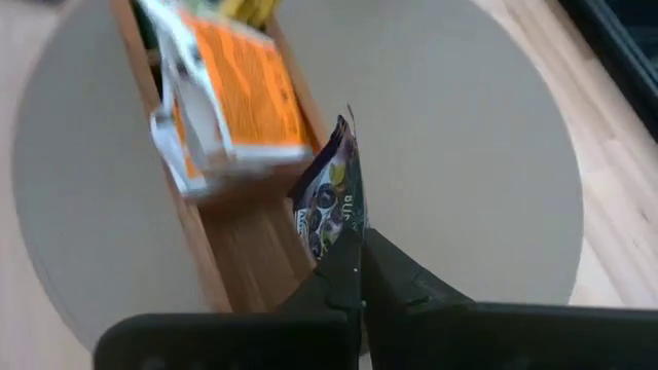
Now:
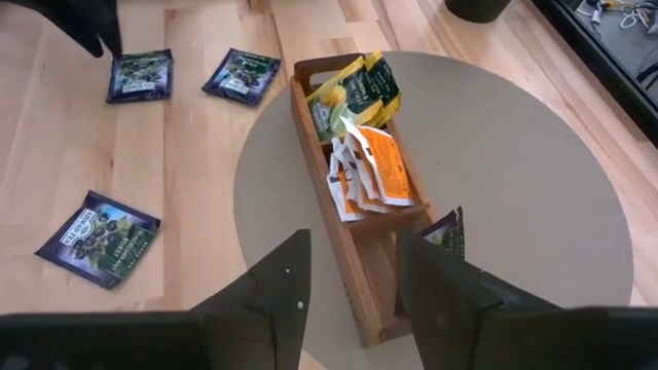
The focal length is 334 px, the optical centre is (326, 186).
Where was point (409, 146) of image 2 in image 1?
[312, 67]
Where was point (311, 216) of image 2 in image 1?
[156, 180]
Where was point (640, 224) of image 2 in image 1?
[588, 161]
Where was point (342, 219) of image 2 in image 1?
[182, 189]
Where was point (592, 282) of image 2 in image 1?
[541, 238]
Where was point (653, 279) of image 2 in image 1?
[600, 225]
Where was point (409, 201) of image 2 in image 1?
[303, 149]
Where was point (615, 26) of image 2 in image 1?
out of view
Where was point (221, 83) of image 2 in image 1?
out of view
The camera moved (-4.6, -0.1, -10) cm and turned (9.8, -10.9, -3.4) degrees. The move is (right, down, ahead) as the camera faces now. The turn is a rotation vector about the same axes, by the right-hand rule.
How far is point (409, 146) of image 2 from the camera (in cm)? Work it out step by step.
In image 1: (312, 67)
Lens distortion: small
Corrected for the turn = (312, 67) rotated by (-9.8, 10.9, 3.4) degrees = (380, 129)
Parallax in x = 380 − 409 = -29 px
Pixels from centre = 380 − 326 = 54 px
Depth = (focal length × move right − pixels from centre × move ahead) / parallax = (334 × (-4.6) − 54 × (-10)) / (-29) = (-1536.4 − (-540)) / (-29) = -996.4 / (-29) = 34.4 cm
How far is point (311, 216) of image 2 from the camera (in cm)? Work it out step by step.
In image 1: (156, 180)
Lens distortion: small
Corrected for the turn = (156, 180) rotated by (-9.8, 10.9, 3.4) degrees = (228, 228)
Parallax in x = 228 − 311 = -83 px
Pixels from centre = 228 − 326 = -98 px
Depth = (focal length × move right − pixels from centre × move ahead) / parallax = (334 × (-4.6) − (-98) × (-10)) / (-83) = (-1536.4 − 980) / (-83) = -2516.4 / (-83) = 30.3 cm
